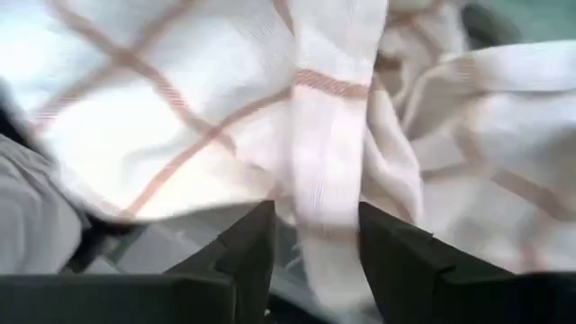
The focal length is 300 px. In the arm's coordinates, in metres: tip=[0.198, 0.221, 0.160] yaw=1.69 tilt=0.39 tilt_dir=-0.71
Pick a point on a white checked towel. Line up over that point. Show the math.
White checked towel: at (202, 103)
Spot straight below the gripper: (319, 213)
Error right in the picture ~ -0.063 m
Error up in the picture ~ 0.022 m
Picture right, in the arm's axes = (cos(yaw), sin(yaw)) = (cos(1.69), sin(1.69)) = (-0.119, 0.993)
Picture up, in the arm's axes = (-sin(yaw), cos(yaw)) = (-0.993, -0.119)
Move = error right * picture right + error up * picture up = -0.063 * (-0.119, 0.993) + 0.022 * (-0.993, -0.119) = (-0.014, -0.065) m
New position = tip + move = (0.198, 0.221) + (-0.014, -0.065) = (0.184, 0.156) m
Distance to move = sqrt((-0.014)**2 + (-0.065)**2) = 0.066 m
Lined up to begin with (within 0.02 m)? 0.066 >= 0.02, so no
